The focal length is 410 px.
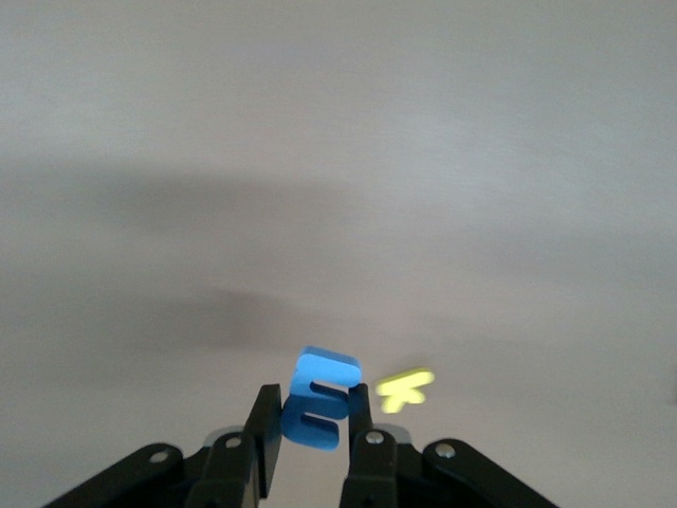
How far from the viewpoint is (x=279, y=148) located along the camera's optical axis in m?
0.239

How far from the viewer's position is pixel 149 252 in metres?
0.247

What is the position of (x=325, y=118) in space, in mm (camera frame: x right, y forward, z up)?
(-9, 237, 80)

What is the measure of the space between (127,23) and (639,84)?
0.297 m

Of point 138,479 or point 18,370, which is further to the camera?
point 18,370

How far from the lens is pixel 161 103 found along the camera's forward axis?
23.1 cm

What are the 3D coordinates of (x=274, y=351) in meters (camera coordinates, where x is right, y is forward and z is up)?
(-0.043, 0.263, -0.062)

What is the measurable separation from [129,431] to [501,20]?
0.343 meters

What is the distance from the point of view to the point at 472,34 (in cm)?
23.2

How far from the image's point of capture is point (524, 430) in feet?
0.929

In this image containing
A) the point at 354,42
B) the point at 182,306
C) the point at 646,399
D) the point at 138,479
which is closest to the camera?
the point at 138,479

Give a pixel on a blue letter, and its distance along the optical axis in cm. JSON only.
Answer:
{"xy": [322, 375], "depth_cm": 14.2}

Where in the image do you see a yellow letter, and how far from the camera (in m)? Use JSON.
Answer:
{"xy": [402, 387], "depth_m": 0.265}

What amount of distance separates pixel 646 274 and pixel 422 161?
0.550 ft

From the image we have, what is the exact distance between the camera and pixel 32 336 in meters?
0.253

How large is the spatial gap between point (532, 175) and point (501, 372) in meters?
0.130

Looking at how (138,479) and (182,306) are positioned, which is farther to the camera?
(182,306)

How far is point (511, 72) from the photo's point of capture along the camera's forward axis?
0.237 m

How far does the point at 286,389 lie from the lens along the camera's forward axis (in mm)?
269
